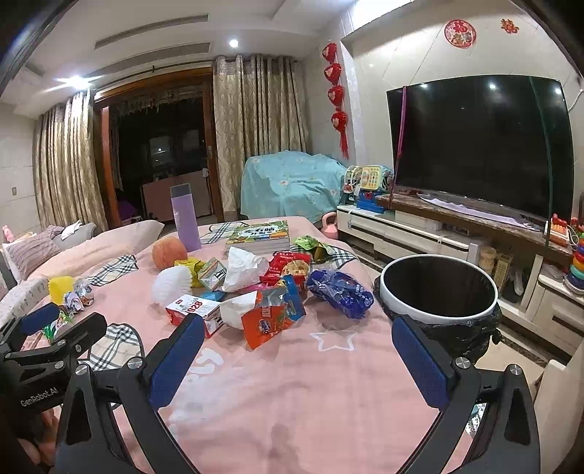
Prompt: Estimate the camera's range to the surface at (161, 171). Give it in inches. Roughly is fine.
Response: It's roughly 122 inches from the lens.

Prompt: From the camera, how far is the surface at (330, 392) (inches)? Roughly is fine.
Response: Estimated at 7 inches.

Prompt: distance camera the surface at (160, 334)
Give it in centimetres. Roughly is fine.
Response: Maybe 27 centimetres.

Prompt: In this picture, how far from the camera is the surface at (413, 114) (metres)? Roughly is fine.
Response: About 1.06 metres from the camera.

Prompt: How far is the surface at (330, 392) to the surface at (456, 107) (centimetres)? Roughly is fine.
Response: Estimated: 137 centimetres.

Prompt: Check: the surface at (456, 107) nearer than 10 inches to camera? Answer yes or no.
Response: No

